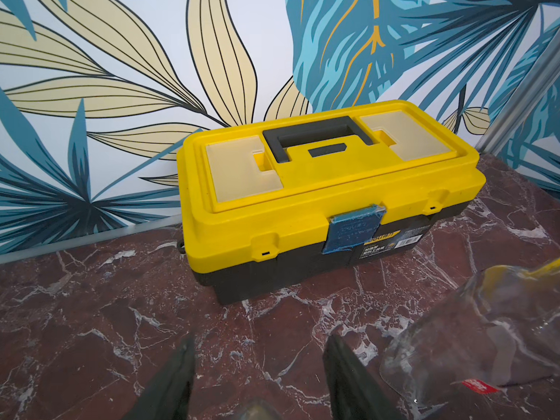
> How far ahead, along the approach direction, is the red label scrap seen at (478, 385) from the gripper fingers? Answer in mm. Digits only.
50
> How far ahead, along the approach direction, is the bottle seen at (503, 320) from the gripper fingers? Answer in mm. Digits only.
50
> Which way should I jog the tool to line it up with the bottle seen at (503, 320), left or right?
right
> sideways + vertical offset from gripper axis to the red label scrap seen at (478, 385)
Answer in mm.
right by 171, then down by 117
